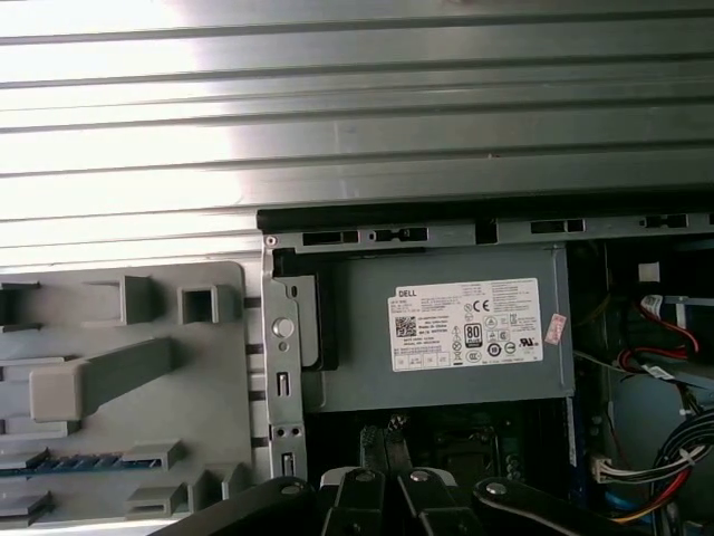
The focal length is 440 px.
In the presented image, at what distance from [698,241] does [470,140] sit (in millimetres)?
186

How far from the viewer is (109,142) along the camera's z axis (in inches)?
14.95

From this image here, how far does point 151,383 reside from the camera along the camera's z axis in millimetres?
369

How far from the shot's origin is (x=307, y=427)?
0.701 feet

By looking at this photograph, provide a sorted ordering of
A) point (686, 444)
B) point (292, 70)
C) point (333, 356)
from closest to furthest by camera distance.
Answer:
point (333, 356), point (686, 444), point (292, 70)

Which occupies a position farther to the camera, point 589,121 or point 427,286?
point 589,121

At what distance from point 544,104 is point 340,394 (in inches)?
12.55

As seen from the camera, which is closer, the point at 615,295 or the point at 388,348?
the point at 388,348

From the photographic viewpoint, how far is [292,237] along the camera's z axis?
0.703ft

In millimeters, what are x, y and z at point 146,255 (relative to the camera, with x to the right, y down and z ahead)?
(-179, -16, 378)

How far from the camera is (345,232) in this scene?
0.216 meters

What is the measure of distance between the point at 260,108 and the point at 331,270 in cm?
22.8

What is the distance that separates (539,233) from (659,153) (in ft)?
0.855

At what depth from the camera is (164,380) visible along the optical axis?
1.211ft

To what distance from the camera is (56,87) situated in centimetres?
38.1

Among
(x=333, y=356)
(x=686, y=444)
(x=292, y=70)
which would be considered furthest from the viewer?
(x=292, y=70)

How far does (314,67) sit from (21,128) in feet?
0.851

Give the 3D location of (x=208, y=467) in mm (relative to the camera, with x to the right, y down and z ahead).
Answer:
(-122, 160, 364)

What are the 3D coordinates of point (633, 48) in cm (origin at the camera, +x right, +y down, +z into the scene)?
(24.8, -20.1, 39.0)

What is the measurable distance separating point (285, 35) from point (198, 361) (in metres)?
0.292

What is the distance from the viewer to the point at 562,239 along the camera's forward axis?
21.7cm

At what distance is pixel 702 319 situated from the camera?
297 millimetres

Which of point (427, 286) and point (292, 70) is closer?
point (427, 286)
